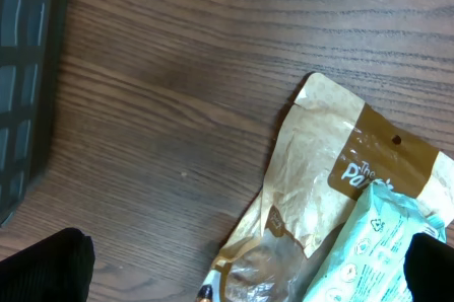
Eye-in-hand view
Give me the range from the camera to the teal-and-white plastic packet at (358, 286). 21.4 centimetres
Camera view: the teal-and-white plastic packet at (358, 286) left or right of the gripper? right
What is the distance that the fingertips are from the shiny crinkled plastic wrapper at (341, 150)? 14.2 centimetres
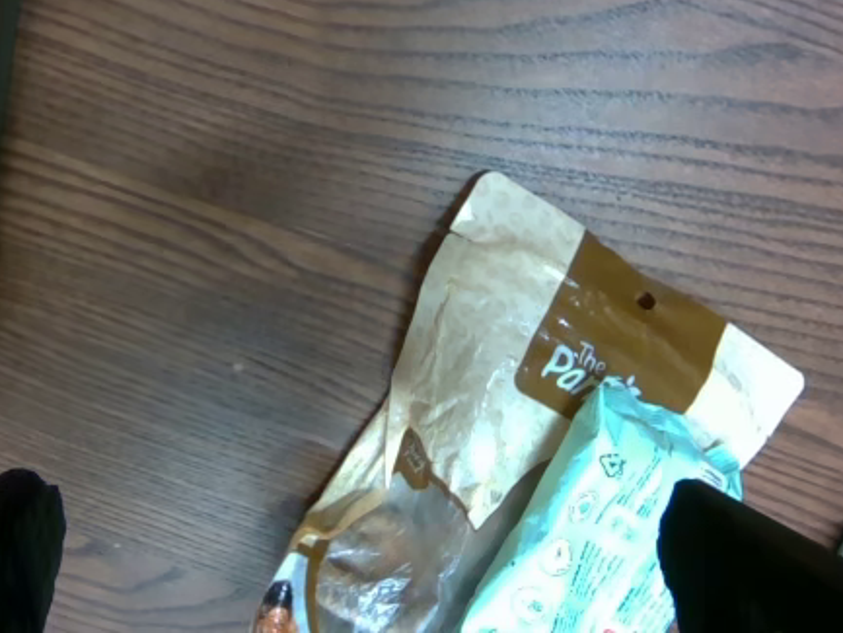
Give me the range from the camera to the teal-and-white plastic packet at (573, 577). 21.4 centimetres
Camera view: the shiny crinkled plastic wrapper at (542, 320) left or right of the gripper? right
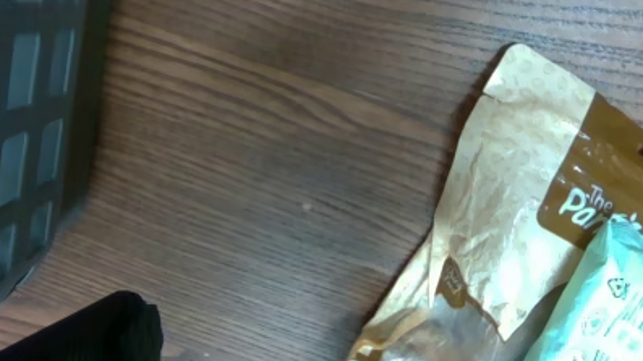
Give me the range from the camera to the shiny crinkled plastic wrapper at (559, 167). 22.0 centimetres
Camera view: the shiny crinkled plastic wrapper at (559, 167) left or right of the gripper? right
